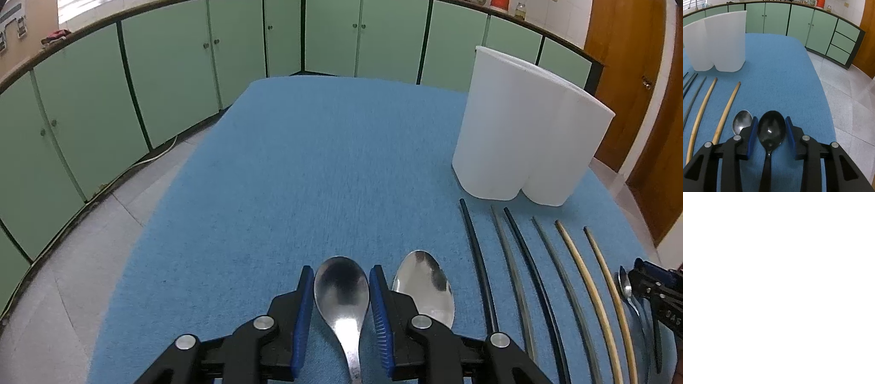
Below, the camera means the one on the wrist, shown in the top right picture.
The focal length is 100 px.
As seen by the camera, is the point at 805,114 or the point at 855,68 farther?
the point at 855,68

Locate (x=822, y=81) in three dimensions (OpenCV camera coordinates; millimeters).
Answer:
(502, -173, 1059)

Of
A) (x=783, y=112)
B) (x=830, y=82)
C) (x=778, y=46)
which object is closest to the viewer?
(x=783, y=112)

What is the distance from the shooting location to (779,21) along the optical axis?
1324mm

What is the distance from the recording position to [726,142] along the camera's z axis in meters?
0.07

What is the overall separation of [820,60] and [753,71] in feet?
4.78

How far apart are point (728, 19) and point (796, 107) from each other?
17.8 cm

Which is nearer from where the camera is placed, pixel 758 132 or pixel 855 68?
pixel 758 132

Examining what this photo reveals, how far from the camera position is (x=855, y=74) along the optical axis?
139.3cm

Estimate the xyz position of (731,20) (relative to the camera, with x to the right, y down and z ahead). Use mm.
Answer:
(-70, -117, 107)

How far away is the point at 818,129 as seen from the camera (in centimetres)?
13.4

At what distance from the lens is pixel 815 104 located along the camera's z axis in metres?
0.16

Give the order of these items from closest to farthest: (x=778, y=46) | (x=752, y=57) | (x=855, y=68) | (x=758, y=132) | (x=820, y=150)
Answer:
(x=820, y=150)
(x=758, y=132)
(x=752, y=57)
(x=778, y=46)
(x=855, y=68)

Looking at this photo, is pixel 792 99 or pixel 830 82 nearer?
pixel 792 99

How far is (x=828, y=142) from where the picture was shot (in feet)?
0.40

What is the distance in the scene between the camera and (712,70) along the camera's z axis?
0.18 metres

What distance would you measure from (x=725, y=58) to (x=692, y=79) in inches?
3.81

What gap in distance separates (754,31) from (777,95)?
2036 mm

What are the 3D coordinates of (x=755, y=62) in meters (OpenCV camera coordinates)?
(-0.054, -0.076, 0.214)

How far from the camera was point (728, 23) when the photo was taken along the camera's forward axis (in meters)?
0.11

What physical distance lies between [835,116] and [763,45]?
830 mm

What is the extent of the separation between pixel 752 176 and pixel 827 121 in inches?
5.33

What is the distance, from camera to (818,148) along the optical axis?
0.210ft
